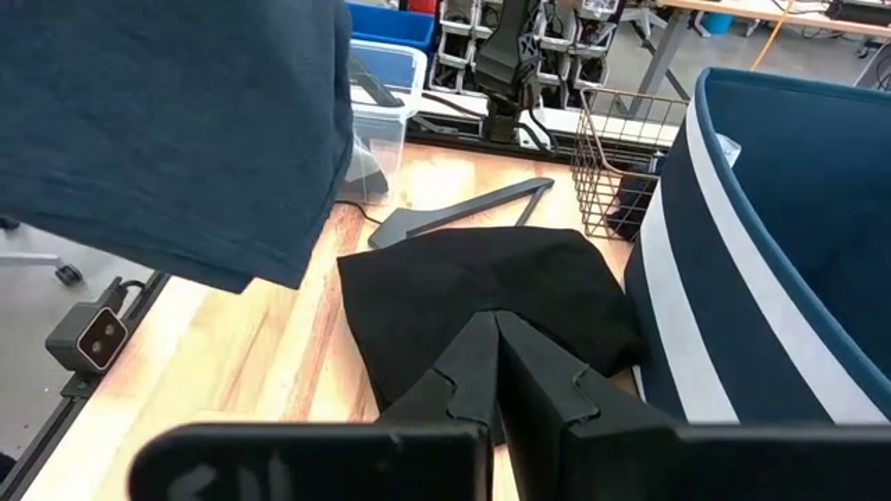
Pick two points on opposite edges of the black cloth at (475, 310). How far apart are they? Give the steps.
Actual span ≈ 26.9 cm
Edges: (351, 330), (618, 288)
Span in pixels = √((618 − 351)² + (330 − 288)²) = 270 px
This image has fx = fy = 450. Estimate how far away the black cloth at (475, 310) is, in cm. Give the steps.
Depth = focal length × actual span / span in pixels = 450 × 26.9 / 270 = 44.8 cm
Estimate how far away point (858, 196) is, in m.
0.440
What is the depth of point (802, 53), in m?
3.768
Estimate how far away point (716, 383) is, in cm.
28.9
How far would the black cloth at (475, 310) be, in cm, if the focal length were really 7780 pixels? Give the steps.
Depth = focal length × actual span / span in pixels = 7780 × 26.9 / 270 = 775.1 cm
